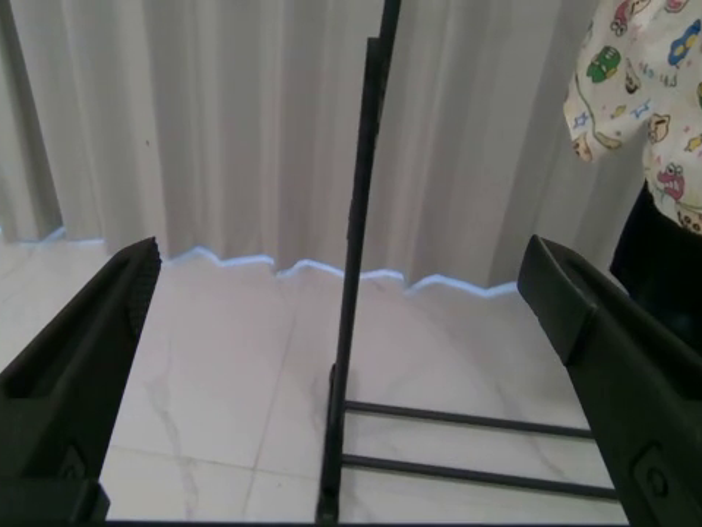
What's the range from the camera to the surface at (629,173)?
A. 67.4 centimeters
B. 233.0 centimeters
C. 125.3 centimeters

C. 125.3 centimeters

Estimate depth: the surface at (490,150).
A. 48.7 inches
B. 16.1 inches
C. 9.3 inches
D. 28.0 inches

A. 48.7 inches

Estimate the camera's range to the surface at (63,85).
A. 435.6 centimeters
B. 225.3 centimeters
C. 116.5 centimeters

C. 116.5 centimeters

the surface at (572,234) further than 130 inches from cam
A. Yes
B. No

B. No

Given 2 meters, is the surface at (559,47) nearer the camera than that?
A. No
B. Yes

B. Yes

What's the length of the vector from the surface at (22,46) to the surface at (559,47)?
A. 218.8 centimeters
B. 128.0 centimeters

B. 128.0 centimeters

